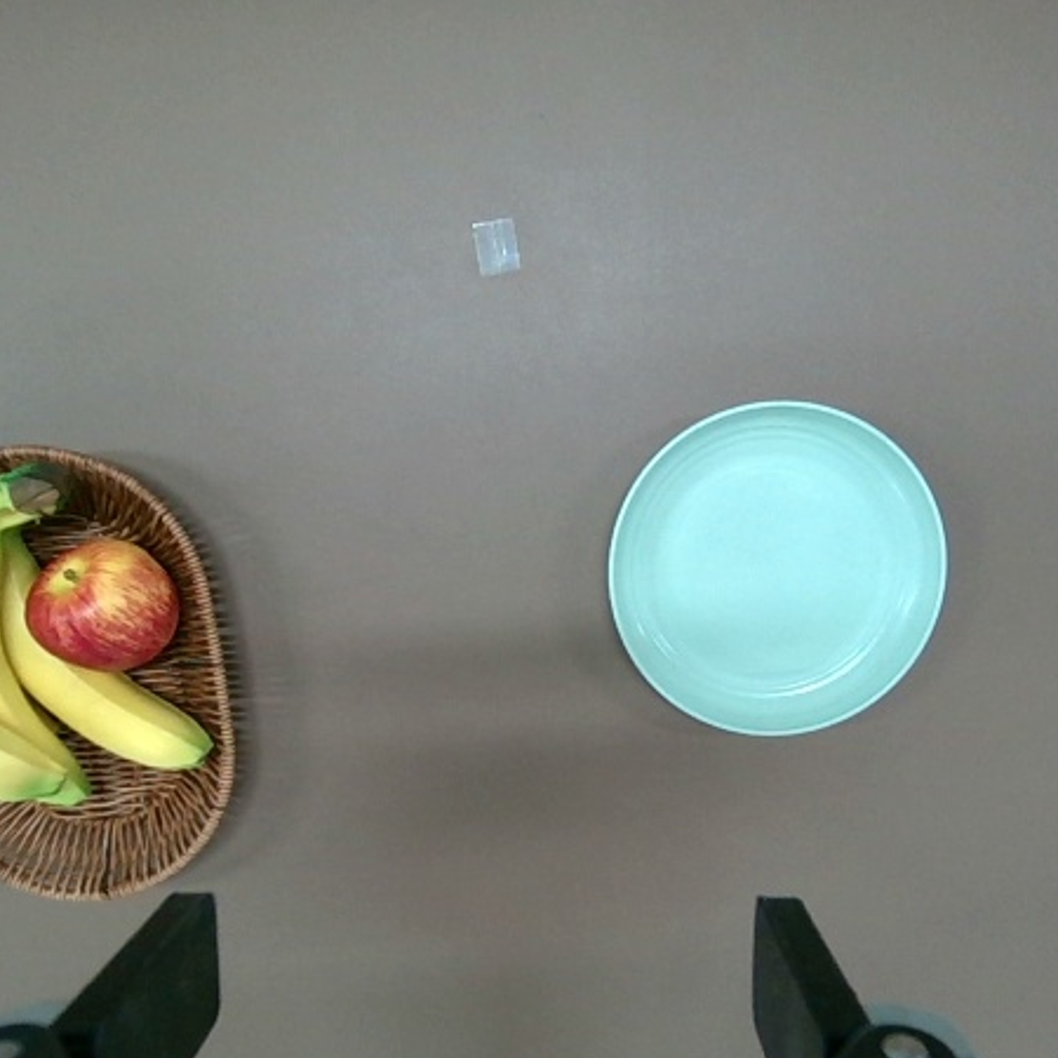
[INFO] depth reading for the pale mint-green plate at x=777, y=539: 54.8 cm
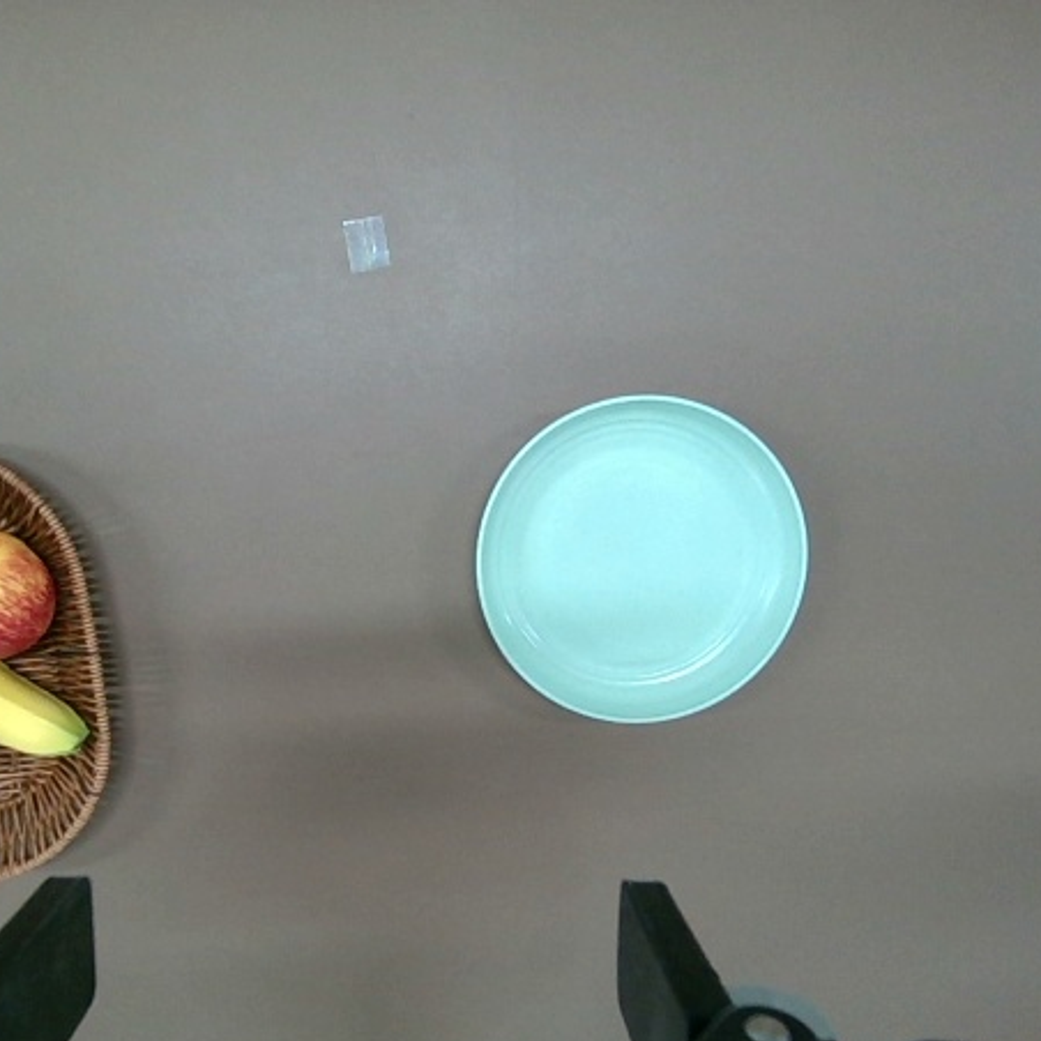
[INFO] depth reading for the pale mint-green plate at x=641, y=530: 54.8 cm
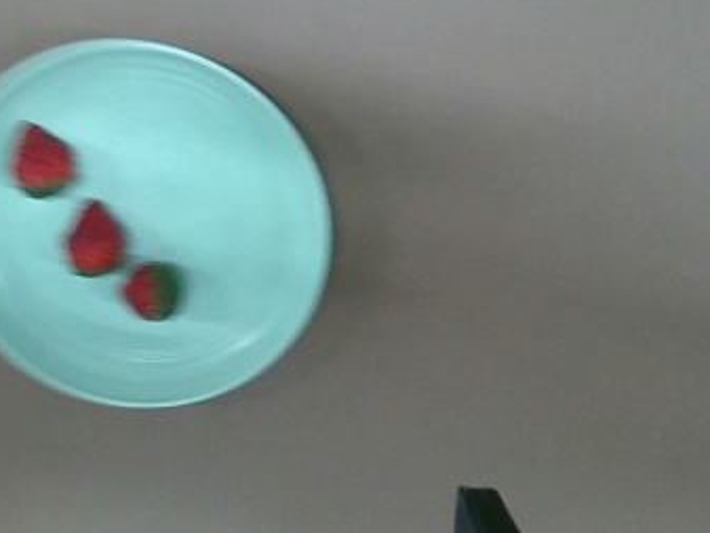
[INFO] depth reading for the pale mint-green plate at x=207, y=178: 42.9 cm
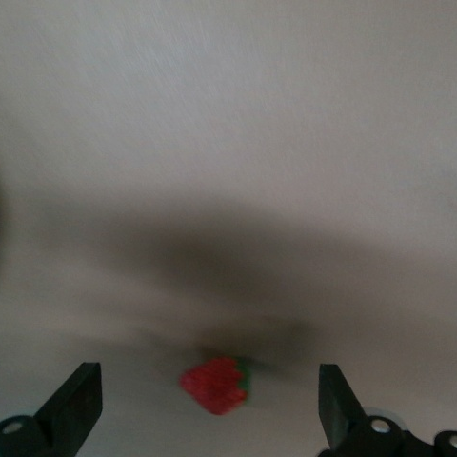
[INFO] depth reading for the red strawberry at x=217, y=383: 20.5 cm
